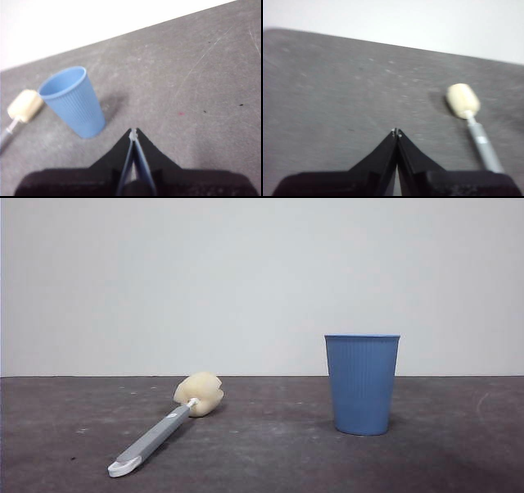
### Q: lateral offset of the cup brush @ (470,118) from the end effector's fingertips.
right: 14.7 centimetres

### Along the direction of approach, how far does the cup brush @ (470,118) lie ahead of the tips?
~21.5 centimetres

